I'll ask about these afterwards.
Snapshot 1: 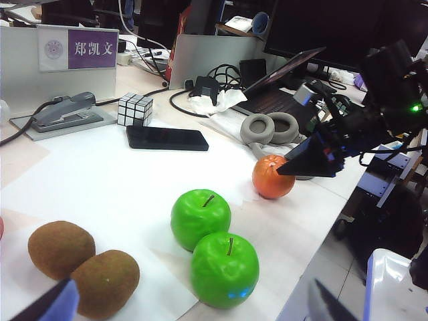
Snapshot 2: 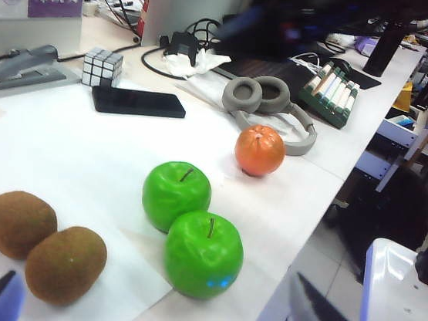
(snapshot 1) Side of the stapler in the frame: left.
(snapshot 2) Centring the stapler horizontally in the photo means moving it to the right.
